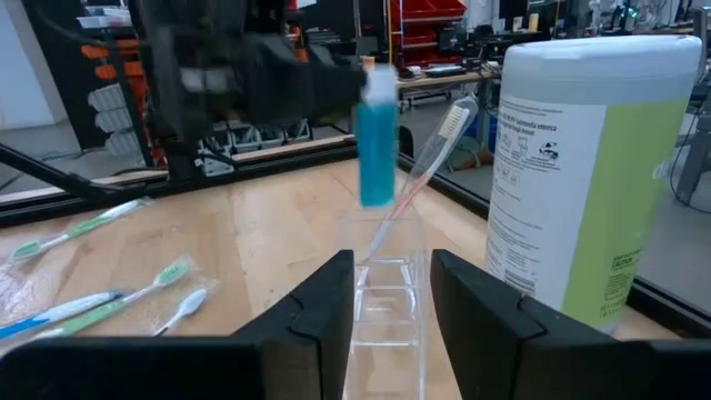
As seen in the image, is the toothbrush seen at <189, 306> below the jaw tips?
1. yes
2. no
1. yes
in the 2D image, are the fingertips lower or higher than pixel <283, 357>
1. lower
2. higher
2. higher
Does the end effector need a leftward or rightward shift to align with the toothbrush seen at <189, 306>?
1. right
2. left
2. left
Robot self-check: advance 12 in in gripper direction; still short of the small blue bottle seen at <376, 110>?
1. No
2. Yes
1. No
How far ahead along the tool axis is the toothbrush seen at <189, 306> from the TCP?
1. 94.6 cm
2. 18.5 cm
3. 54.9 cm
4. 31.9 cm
2. 18.5 cm
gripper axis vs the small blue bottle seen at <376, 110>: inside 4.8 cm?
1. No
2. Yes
2. Yes
